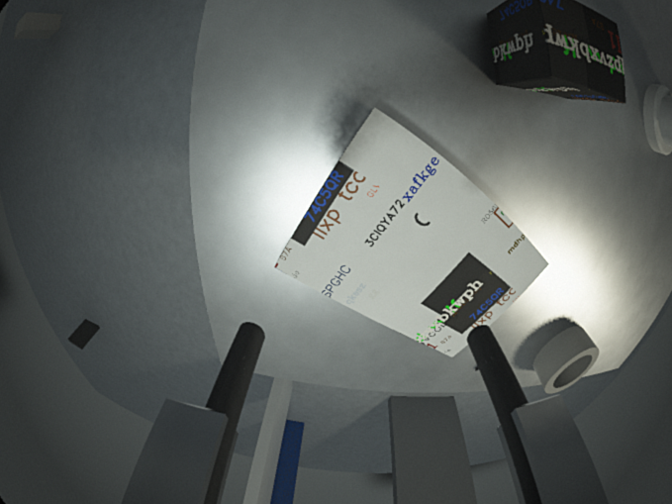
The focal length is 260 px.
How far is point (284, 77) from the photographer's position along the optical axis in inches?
6.41

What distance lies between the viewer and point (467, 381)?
1.037ft

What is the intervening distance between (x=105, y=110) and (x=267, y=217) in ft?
5.571

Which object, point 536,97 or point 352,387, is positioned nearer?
point 536,97

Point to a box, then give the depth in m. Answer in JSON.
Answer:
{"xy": [543, 59], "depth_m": 0.086}

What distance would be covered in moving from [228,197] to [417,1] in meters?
0.225

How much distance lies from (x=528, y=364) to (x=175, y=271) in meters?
1.731

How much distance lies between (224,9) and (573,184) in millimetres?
351

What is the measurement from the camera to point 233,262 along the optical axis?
9.56 inches

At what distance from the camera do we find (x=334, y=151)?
0.618 ft

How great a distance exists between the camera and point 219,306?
27.3 centimetres

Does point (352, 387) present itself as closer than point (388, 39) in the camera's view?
No

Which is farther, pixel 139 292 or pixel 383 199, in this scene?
pixel 139 292

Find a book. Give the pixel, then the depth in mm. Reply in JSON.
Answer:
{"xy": [410, 241], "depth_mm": 198}

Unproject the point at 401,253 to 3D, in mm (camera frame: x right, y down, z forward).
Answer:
(52, 2, 204)

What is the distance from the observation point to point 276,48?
0.151 metres

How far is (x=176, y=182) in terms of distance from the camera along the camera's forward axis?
3.802 feet

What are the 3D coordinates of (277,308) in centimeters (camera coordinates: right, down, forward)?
(-6.2, 5.9, 26.6)

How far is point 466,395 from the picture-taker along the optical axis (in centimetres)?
188.3
